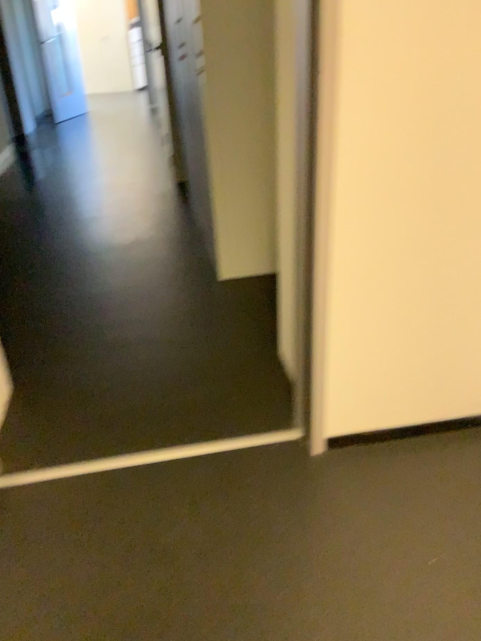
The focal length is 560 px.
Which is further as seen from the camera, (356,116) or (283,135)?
(283,135)

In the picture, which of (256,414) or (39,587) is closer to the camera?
(39,587)

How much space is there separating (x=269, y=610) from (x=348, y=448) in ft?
1.88

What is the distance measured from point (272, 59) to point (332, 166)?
1.21 metres

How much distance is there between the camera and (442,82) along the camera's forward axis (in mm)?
1227

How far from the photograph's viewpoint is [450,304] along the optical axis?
152 centimetres

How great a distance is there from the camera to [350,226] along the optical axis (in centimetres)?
135

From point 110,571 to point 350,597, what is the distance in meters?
0.56

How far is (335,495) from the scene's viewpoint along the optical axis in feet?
4.99

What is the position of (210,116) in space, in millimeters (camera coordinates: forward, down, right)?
(2412, -885, -133)

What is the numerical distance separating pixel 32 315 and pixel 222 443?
1319 mm

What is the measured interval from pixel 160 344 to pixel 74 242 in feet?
4.82

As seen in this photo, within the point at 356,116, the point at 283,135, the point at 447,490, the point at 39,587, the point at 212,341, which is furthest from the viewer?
the point at 212,341

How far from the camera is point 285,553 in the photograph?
1361 millimetres

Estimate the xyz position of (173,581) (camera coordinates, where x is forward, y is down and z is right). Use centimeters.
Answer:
(131, 61, -16)

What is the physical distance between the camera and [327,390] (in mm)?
1566

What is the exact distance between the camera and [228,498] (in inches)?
60.1

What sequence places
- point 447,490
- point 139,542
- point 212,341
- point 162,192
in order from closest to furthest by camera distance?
point 139,542
point 447,490
point 212,341
point 162,192

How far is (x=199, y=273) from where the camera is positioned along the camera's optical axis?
289 cm

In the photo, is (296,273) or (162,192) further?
(162,192)

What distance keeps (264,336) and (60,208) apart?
2.49 m

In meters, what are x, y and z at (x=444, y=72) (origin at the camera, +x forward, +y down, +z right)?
(1.22, -0.54, 0.45)

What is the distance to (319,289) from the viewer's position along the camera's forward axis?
4.62 ft
